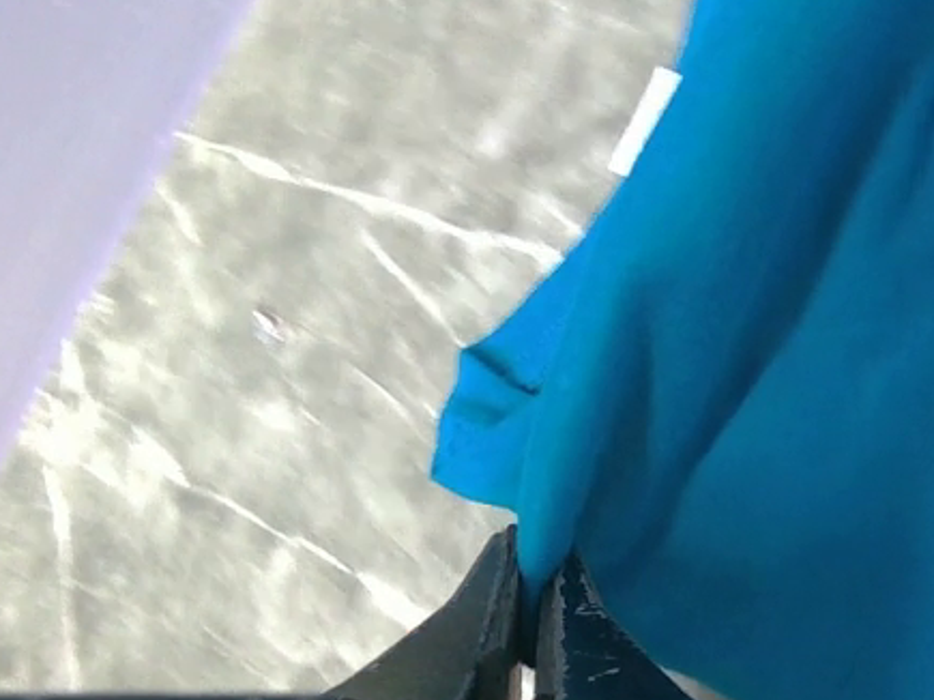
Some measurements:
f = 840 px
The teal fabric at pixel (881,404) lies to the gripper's right.
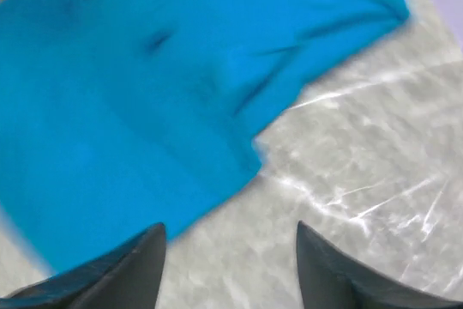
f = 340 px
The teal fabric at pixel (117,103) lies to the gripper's left.
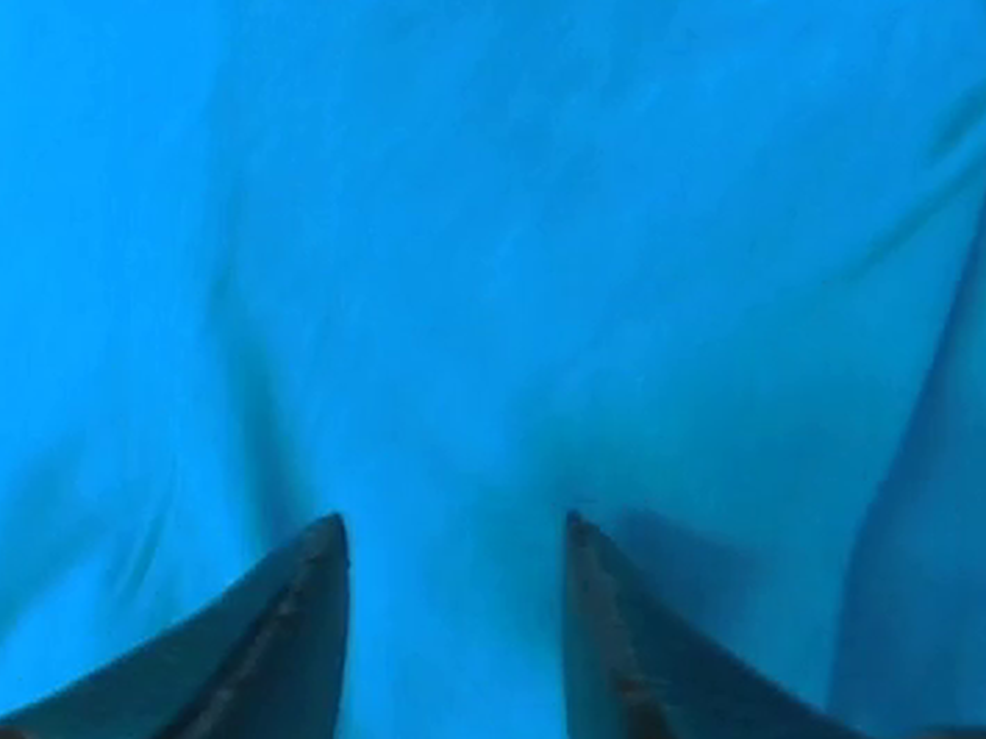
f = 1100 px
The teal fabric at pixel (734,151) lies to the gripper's right.
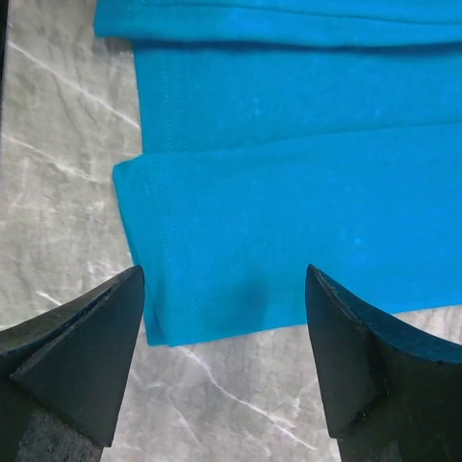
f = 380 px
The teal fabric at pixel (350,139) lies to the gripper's right.
